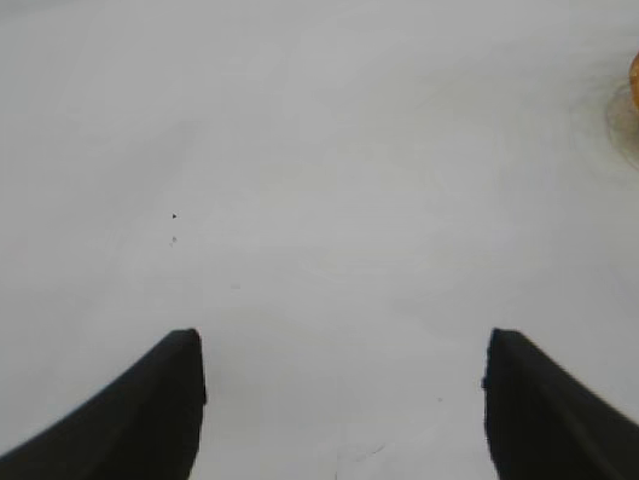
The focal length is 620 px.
<question>Camera distance of pixel x=75, y=127, in cm?</question>
<answer>Pixel x=75, y=127 sits about 48.0 cm away.</answer>
<question>At what distance from the camera does pixel x=484, y=310 appear, in cm?</question>
<answer>37.5 cm.</answer>
<question>Estimate the camera's range to pixel x=385, y=368. [cm]</question>
<answer>About 35.8 cm.</answer>
<question>What's the distance to pixel x=52, y=287 from the camera position, in cm?</question>
<answer>That's 40.1 cm.</answer>
<question>farther from camera: pixel x=118, y=6 than pixel x=623, y=103?</question>
<answer>Yes</answer>
<question>Tell me how far into the scene pixel x=564, y=68 sits, measured from the camera. [cm]</question>
<answer>It's 49.0 cm away.</answer>
<question>In the actual world, pixel x=484, y=310 is how far from pixel x=118, y=6, in cm?</question>
<answer>Straight line: 41.7 cm.</answer>
<question>I need the actual distance from pixel x=564, y=68 to pixel x=385, y=368, not the on-screen one. [cm]</question>
<answer>I get 29.3 cm.</answer>
